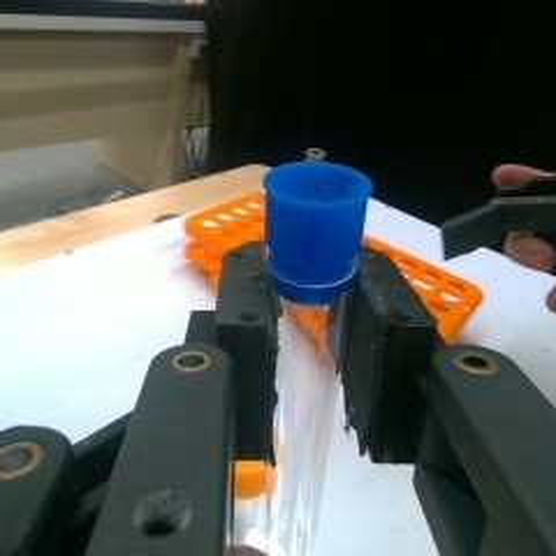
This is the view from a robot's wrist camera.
> How long is the blue cap please, in cm?
2.6
> The blue cap: how wide, in cm?
1.7
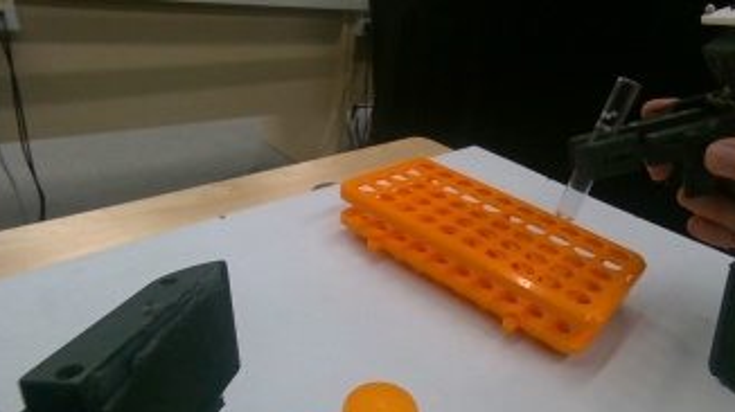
> How long is the orange rack please, in cm?
24.3
